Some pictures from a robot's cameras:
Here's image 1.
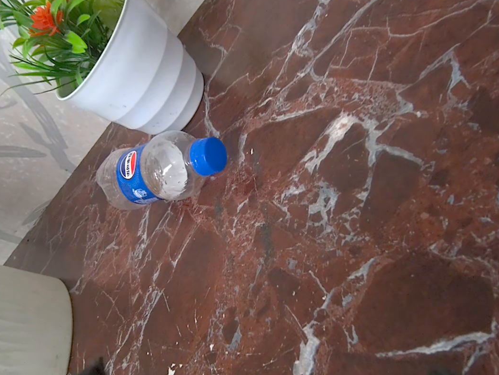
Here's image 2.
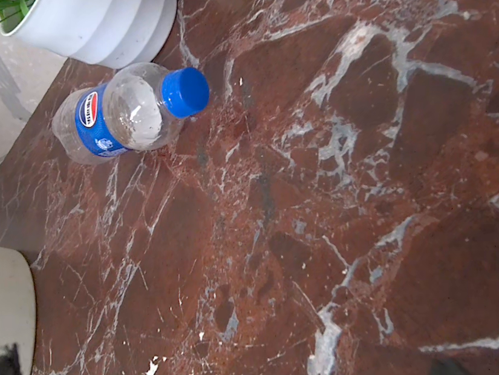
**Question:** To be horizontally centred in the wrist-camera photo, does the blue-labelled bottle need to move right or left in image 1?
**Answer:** Right

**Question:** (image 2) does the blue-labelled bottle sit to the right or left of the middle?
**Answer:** Left

